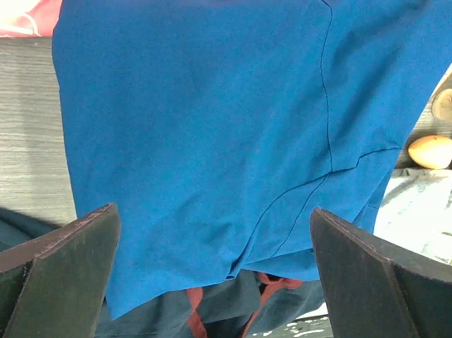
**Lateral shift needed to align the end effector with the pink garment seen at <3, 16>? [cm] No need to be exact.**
15 to the left

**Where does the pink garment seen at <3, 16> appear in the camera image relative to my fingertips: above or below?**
above

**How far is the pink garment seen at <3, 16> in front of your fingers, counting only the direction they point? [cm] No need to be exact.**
15

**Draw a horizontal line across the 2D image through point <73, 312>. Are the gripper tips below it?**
no

